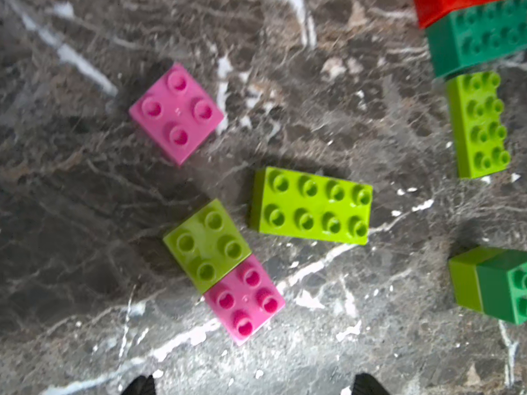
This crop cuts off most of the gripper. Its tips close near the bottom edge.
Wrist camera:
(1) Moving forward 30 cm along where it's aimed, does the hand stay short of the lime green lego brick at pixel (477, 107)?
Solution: No
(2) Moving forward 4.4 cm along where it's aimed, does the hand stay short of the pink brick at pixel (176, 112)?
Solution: Yes
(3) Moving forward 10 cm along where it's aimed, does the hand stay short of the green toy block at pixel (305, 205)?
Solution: No
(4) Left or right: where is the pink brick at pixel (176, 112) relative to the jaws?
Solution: Left
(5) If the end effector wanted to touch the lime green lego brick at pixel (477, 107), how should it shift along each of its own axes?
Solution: Right by 150 mm, up by 57 mm, forward by 145 mm
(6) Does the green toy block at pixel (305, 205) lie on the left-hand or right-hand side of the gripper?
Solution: Right
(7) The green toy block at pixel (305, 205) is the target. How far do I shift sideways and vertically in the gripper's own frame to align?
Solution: Right by 30 mm, up by 21 mm
